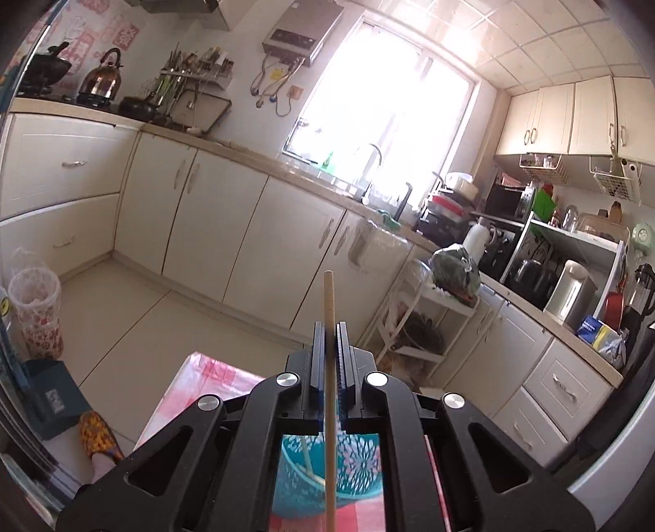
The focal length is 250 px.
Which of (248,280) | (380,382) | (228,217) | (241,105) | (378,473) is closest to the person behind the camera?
(380,382)

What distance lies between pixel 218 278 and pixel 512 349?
1.328 metres

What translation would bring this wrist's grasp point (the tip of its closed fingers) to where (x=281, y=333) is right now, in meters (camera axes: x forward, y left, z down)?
(1.121, 0.223, 0.312)

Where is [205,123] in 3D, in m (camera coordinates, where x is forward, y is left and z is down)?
(1.234, 0.733, -0.871)

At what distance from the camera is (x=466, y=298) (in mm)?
965

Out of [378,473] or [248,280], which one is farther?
[248,280]

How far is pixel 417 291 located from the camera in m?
0.965

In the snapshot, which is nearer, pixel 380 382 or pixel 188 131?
pixel 380 382

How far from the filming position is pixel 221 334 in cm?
107.2

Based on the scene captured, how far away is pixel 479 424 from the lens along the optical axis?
0.052 meters

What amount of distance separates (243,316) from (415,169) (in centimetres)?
145.4

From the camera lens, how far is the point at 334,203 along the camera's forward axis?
106.0cm

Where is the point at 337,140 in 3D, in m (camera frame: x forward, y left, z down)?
(1.500, -0.078, -0.823)

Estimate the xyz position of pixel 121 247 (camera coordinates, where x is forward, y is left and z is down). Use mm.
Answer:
(1028, 1096, -99)

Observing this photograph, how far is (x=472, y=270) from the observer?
3.047 ft

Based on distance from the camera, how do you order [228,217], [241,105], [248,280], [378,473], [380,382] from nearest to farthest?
[380,382] → [378,473] → [228,217] → [248,280] → [241,105]

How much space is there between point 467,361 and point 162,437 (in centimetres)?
120.5

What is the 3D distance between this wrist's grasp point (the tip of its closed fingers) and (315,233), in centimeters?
97.9

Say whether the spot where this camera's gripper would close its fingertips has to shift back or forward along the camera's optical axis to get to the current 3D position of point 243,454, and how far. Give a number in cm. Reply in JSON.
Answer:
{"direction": "back", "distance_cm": 8.4}

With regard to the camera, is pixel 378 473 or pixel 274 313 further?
pixel 274 313

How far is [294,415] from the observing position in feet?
0.221

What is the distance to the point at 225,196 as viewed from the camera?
1.010m

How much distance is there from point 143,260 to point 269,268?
0.700m

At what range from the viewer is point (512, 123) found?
4.214ft

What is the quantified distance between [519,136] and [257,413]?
6.689 ft

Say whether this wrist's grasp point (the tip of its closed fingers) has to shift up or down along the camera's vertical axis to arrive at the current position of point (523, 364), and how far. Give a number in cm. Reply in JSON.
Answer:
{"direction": "down", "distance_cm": 33.0}

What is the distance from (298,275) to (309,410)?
108.3cm
